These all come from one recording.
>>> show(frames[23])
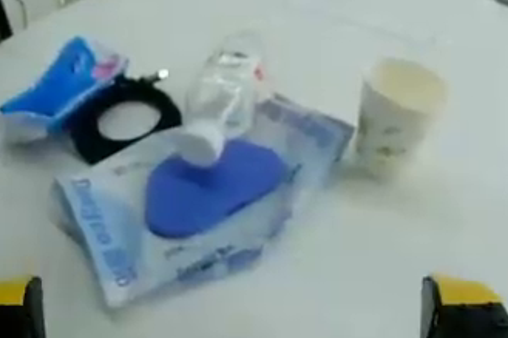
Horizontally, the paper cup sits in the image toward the right.
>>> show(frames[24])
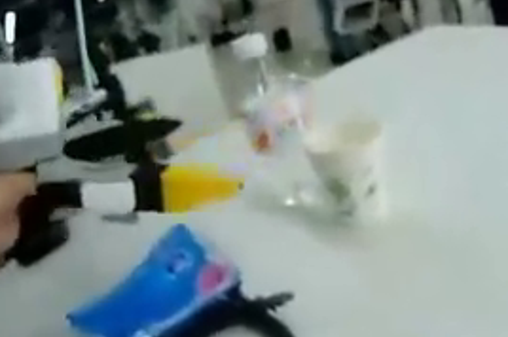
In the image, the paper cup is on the right.
